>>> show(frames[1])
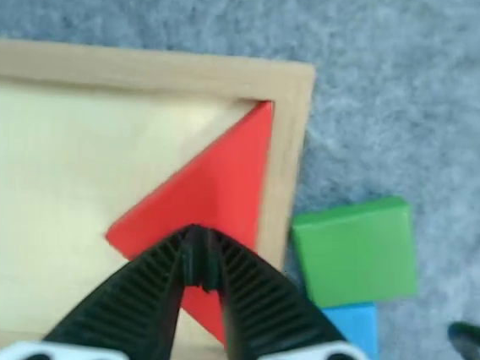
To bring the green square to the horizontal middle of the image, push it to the left.
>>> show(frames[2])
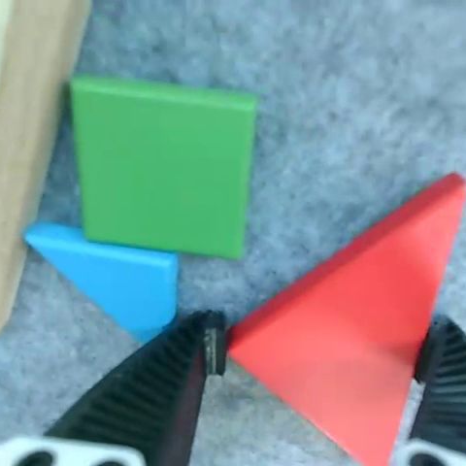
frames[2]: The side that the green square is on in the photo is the left.
